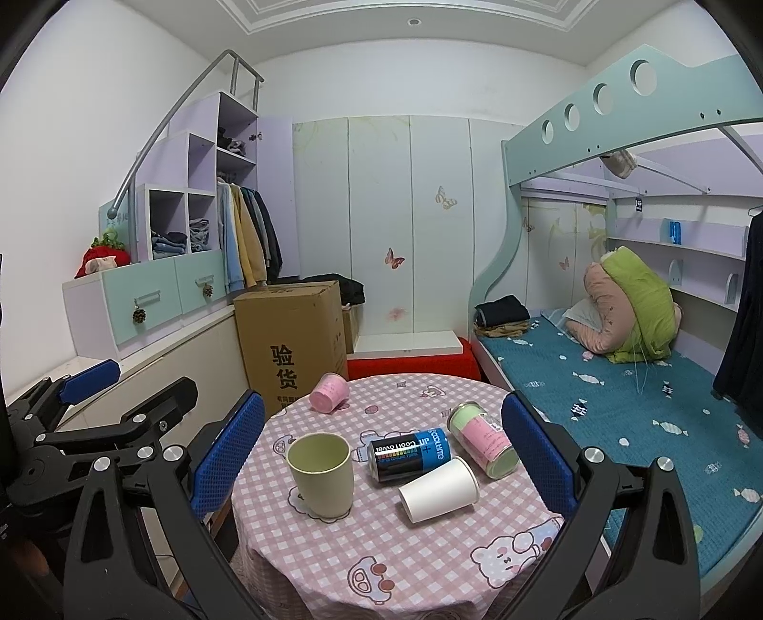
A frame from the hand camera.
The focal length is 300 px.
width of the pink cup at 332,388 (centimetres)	6.1
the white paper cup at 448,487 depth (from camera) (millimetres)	302
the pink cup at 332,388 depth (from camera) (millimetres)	580
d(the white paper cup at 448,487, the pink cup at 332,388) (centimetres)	33.6
